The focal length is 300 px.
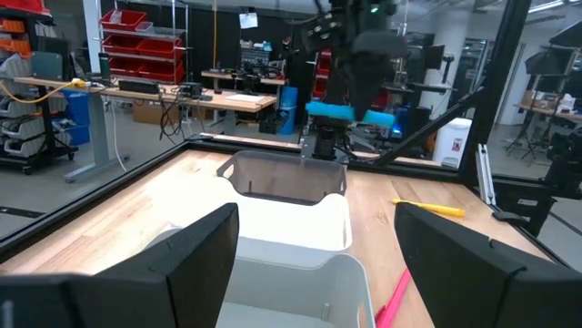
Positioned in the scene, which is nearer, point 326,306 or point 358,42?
point 326,306

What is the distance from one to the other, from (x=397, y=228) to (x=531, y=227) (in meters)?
0.865

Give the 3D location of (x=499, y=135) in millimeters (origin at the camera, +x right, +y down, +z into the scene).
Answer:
(3361, -512, 4755)

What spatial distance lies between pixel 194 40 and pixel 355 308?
17.134 ft

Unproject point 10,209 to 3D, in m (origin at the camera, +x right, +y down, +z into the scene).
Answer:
(-1.880, 0.281, 1.937)

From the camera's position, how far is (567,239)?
91.84 inches

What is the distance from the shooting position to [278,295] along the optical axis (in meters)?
0.296

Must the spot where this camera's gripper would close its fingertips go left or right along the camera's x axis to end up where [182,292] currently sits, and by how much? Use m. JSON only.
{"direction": "left", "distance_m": 0.034}

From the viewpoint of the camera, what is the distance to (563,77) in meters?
4.005

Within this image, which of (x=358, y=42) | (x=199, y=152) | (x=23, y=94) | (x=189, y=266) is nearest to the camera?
(x=189, y=266)

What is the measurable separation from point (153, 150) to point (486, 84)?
320.7cm

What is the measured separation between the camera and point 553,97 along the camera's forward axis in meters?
4.251

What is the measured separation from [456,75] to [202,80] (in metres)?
4.024

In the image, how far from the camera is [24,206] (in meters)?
1.993

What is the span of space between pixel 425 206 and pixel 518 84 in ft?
17.553

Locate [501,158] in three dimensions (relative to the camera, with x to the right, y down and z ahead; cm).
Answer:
(314.1, -11.7, 440.5)

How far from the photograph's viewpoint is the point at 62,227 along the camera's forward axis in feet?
1.339

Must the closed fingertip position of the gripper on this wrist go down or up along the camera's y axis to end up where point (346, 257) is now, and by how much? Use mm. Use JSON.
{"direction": "down", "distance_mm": 65}

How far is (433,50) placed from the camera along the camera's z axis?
11.608 ft

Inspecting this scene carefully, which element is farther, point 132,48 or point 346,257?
point 132,48

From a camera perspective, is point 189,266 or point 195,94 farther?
point 195,94

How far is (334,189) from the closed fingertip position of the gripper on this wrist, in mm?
446

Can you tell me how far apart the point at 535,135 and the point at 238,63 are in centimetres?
483.6

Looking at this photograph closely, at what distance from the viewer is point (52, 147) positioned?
2.628m

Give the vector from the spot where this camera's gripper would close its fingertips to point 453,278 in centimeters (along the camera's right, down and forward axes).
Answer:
(3.1, 0.9, -3.5)

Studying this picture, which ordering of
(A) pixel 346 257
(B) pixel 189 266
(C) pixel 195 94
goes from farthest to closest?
(C) pixel 195 94 → (A) pixel 346 257 → (B) pixel 189 266

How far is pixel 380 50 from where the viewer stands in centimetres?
31.5
